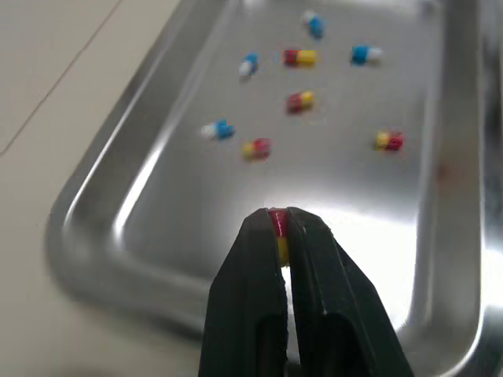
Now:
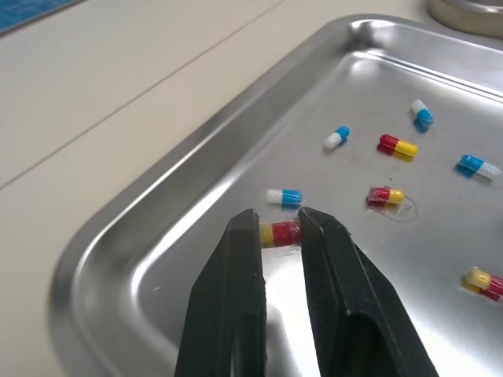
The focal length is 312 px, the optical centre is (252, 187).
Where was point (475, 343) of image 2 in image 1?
[385, 184]
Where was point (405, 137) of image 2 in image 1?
[304, 47]
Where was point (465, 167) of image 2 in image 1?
[357, 57]
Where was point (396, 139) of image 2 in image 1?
[296, 51]
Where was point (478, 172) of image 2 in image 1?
[366, 57]
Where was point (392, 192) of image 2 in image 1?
[303, 95]
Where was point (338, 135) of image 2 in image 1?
[248, 62]
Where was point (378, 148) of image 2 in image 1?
[285, 65]
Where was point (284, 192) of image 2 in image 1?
[218, 124]
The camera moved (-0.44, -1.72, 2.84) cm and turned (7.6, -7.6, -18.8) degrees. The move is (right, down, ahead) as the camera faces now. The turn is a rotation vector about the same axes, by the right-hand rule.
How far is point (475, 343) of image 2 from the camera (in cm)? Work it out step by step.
Match in image 1: (385, 184)
Lens distortion: small
With the camera's turn undone = (385, 184) rotated by (-7.6, 7.6, 18.8) degrees = (425, 280)
Parallax in y = 280 - 343 = -63 px
Pixels from centre = 280 - 187 = 93 px
Depth = (focal length × move down - pixels from centre × move ahead) / parallax = (312 × (-1.72) - 93 × 2.84) / (-63) = (-536.64 - 264.12) / (-63) = -800.76 / (-63) = 12.7 cm
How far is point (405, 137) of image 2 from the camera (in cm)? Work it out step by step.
Match in image 1: (304, 47)
Lens distortion: small
With the camera's turn undone = (304, 47) rotated by (-7.6, 7.6, 18.8) degrees = (380, 119)
Parallax in x = 380 - 405 = -25 px
Pixels from centre = 380 - 252 = 128 px
Depth = (focal length × move right - pixels from centre × move ahead) / parallax = (312 × (-0.44) - 128 × 2.84) / (-25) = (-137.28 - 363.52) / (-25) = -500.8 / (-25) = 20.0 cm
